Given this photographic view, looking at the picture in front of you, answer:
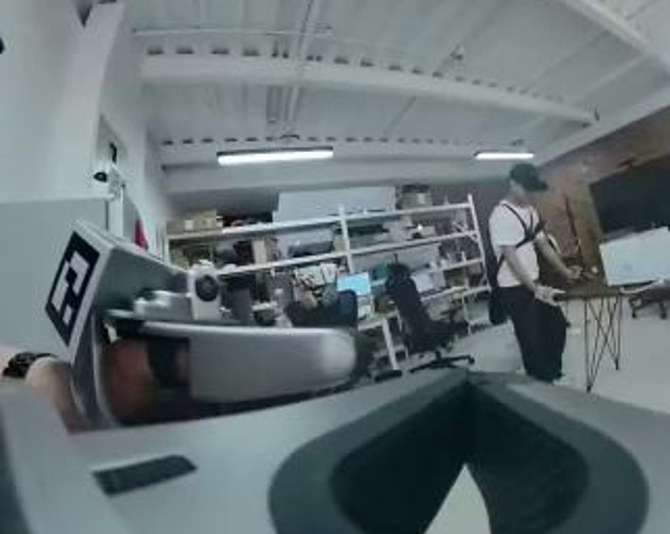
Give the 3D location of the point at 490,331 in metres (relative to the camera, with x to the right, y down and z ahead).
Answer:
(1.956, 0.918, 3.795)

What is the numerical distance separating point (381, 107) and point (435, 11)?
1466 millimetres

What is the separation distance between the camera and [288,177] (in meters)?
4.197

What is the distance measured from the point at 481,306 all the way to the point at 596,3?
13.735ft

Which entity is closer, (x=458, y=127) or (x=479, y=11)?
(x=479, y=11)

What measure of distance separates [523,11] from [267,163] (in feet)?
11.237

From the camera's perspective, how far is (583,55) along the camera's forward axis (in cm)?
198.2

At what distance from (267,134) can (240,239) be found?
1.322 meters

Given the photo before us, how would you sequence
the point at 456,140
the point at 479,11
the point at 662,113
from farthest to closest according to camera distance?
the point at 456,140, the point at 662,113, the point at 479,11

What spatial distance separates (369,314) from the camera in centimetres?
299.0

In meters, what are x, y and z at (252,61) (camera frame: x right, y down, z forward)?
(-0.751, -1.542, 2.273)

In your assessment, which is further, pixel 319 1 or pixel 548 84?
pixel 548 84

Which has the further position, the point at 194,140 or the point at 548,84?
the point at 194,140

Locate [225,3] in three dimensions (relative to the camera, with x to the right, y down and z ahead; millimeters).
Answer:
(-853, -1601, 1708)

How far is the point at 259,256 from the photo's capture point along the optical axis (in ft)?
12.997

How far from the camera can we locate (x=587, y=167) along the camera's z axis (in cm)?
351.1

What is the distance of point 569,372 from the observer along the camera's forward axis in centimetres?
193.5

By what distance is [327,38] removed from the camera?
2057 mm

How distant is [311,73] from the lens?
2367mm

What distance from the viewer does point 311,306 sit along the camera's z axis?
2.325m

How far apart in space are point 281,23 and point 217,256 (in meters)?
2.882

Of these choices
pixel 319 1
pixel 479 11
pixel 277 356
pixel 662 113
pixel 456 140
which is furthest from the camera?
pixel 456 140

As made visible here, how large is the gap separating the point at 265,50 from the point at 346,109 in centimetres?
121.3
